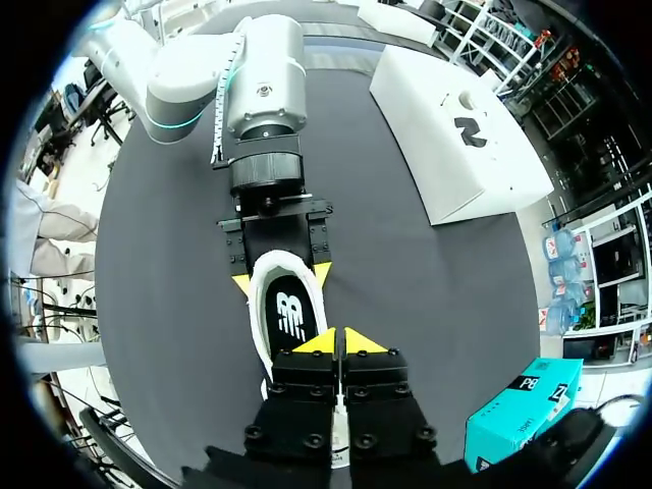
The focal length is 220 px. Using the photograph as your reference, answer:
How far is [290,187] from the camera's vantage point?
17.7 centimetres

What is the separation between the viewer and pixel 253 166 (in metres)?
0.145

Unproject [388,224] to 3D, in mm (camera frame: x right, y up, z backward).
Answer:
(74, 41, -330)

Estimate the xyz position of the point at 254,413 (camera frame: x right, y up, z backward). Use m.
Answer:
(-0.126, -0.235, -0.224)

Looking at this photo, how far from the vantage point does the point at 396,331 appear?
11.48 inches

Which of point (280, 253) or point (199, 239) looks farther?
point (199, 239)

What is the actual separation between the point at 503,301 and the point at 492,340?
0.086 m

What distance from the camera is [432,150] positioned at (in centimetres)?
28.9

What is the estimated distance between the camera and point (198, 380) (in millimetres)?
220

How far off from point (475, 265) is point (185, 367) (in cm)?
51.9

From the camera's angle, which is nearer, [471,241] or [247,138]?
[247,138]

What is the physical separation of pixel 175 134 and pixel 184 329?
0.928 feet

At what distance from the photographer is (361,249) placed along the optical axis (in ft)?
1.023

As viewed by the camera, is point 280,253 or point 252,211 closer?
point 280,253

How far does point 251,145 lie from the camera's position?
0.601 ft

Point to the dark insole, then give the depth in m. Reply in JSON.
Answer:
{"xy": [292, 316], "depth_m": 0.236}

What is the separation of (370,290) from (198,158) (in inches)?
14.96

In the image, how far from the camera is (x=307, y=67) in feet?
1.358
